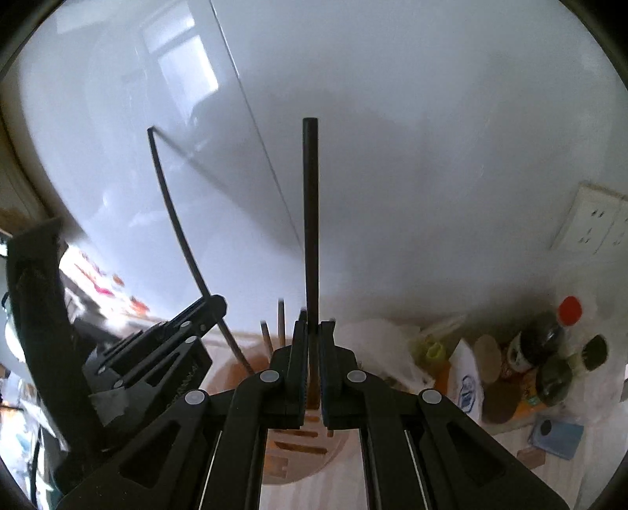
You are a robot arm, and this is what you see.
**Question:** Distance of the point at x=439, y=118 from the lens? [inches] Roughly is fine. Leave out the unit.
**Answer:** 5

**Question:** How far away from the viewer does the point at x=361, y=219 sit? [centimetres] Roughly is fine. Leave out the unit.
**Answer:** 19

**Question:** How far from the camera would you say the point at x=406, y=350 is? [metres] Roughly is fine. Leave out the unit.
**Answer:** 0.23

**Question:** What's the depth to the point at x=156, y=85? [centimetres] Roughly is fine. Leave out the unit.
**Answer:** 12

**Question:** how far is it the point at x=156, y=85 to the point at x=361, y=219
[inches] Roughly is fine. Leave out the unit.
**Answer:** 8

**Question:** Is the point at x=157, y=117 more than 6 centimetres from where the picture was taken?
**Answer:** yes

